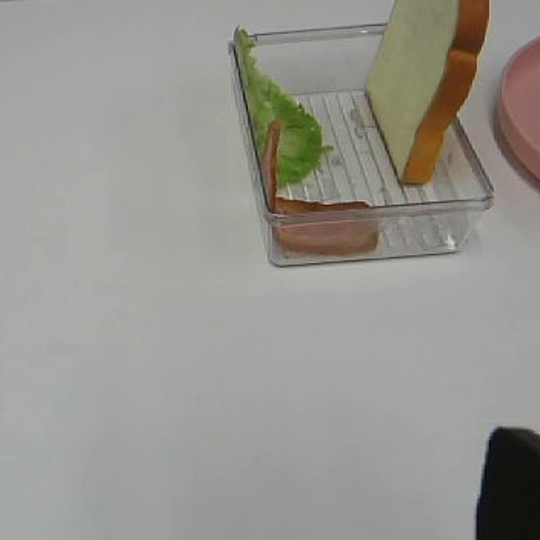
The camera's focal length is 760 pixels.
Horizontal move in the image needed to bring the lettuce near x=302, y=139 to the bread near x=425, y=66: right.
Gripper direction (vertical, image) to get away from the bread near x=425, y=66: down.
